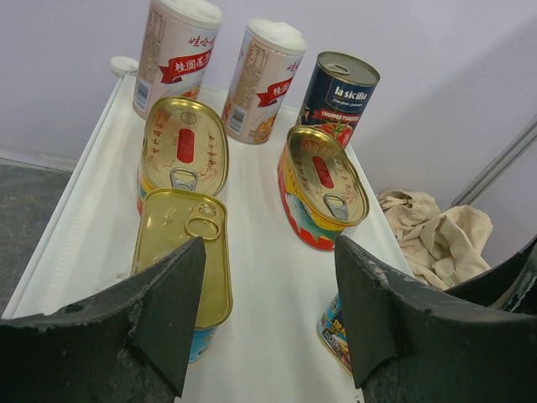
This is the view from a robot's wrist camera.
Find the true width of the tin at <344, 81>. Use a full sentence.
The span of the tin at <344, 81> from edge to edge is 0.069 m.
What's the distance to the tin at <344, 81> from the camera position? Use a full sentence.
The distance from the camera to the tin at <344, 81> is 0.344 m.
